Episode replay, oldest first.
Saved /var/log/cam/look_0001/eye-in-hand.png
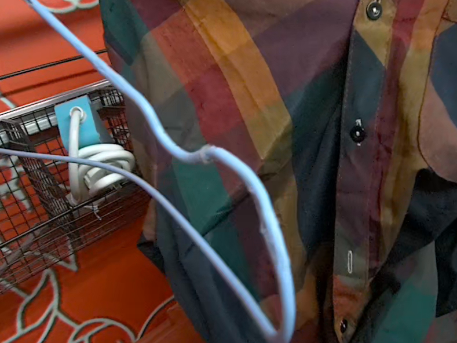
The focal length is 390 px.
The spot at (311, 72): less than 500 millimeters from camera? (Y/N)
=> Y
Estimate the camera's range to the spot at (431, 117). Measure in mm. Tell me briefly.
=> Estimated at 265 millimeters.
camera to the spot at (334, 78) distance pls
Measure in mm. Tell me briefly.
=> The depth is 296 millimeters.
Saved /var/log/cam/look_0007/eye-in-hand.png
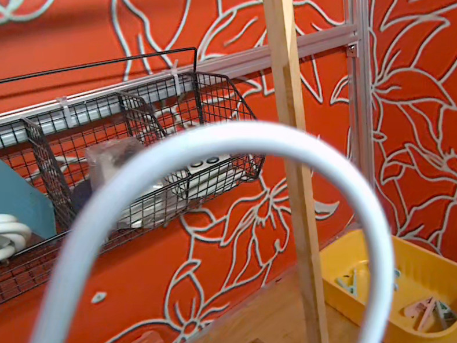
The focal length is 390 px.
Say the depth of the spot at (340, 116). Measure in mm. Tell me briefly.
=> Maybe 798 millimeters.
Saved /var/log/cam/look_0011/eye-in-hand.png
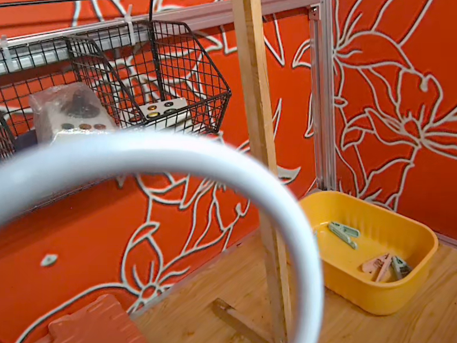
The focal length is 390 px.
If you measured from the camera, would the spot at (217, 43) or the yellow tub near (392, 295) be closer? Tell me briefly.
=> The yellow tub near (392, 295) is nearer the lens.
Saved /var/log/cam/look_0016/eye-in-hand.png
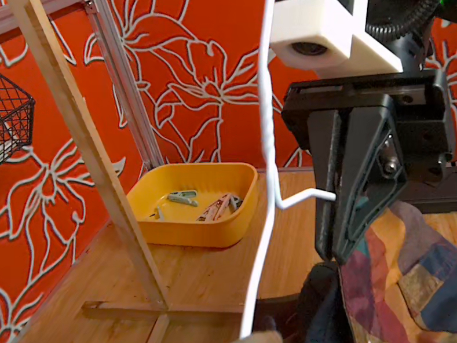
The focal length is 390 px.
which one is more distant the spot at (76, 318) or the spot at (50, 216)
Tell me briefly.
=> I think the spot at (50, 216).
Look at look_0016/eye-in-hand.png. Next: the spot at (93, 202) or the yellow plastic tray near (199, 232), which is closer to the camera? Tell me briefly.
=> It's the yellow plastic tray near (199, 232).
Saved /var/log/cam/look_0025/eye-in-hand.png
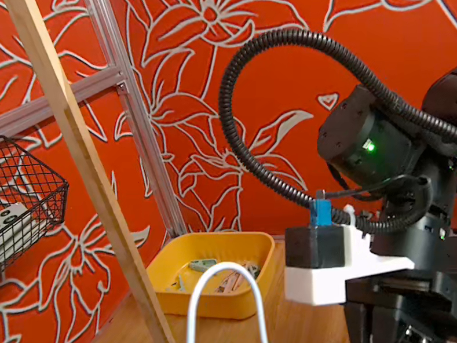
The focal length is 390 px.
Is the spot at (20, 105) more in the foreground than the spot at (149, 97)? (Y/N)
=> Y
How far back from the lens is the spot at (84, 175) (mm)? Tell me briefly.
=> It's 439 millimeters away.
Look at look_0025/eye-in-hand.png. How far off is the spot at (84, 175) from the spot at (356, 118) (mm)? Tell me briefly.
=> Close to 297 millimeters.
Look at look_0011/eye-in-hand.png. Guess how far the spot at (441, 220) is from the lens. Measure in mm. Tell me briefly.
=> 736 millimeters, roughly.
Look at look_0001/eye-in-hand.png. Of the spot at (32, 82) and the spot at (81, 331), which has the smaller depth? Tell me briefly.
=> The spot at (32, 82) is in front.
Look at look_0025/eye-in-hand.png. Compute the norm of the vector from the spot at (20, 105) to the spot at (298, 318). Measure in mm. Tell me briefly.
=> Looks like 563 millimeters.
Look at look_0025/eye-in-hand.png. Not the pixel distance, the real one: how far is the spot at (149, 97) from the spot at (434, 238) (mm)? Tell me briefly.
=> Approximately 739 millimeters.
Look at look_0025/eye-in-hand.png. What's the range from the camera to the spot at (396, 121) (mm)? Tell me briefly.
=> I'd say 277 millimeters.
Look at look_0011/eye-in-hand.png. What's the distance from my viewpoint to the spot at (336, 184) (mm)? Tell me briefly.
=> I'd estimate 914 millimeters.
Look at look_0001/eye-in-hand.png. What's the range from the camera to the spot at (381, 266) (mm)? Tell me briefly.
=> About 305 millimeters.
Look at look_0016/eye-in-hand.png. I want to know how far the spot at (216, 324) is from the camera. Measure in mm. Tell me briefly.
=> Its depth is about 553 millimeters.
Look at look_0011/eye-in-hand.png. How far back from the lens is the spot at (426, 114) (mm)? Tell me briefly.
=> It's about 683 millimeters away.
